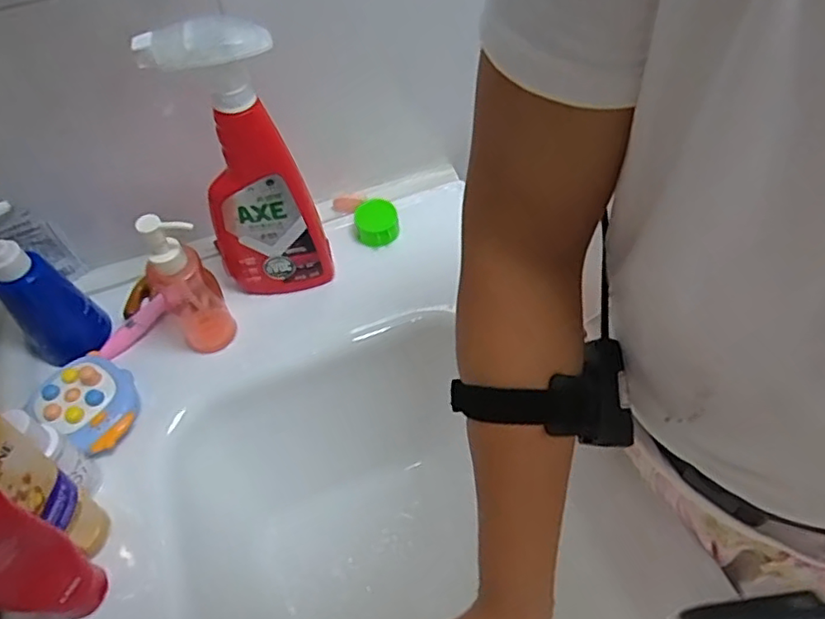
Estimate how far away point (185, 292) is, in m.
0.499
